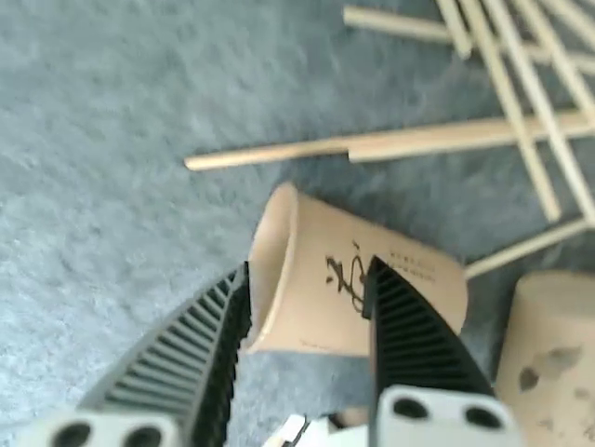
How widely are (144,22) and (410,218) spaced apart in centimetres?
15.1

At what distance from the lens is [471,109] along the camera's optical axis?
193 mm

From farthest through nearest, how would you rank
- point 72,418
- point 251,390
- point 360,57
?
point 251,390 > point 360,57 > point 72,418

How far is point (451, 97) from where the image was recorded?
0.627 ft

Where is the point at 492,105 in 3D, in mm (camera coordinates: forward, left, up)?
(192, -89, 55)

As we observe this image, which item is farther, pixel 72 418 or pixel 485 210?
pixel 485 210

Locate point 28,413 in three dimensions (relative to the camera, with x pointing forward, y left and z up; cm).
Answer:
(26.2, 16.9, -11.8)

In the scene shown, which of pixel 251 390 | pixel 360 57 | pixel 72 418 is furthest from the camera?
pixel 251 390

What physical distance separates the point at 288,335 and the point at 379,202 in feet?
0.290

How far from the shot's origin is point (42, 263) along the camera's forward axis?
22.6 centimetres

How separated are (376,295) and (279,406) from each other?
17.3cm

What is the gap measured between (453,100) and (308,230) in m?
0.098

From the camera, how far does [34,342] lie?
0.246 meters

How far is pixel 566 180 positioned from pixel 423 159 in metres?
0.071

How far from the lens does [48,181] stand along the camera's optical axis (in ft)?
0.687

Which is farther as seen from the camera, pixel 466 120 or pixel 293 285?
pixel 466 120

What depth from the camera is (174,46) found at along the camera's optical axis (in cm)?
18.5

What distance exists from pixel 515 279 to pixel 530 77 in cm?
10.3

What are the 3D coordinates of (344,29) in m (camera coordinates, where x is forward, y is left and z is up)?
(0.183, -0.020, 0.085)

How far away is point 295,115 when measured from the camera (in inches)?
7.67

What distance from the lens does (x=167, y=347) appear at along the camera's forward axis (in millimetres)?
96

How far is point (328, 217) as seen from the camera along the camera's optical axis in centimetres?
16.2

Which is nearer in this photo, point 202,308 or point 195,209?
point 202,308
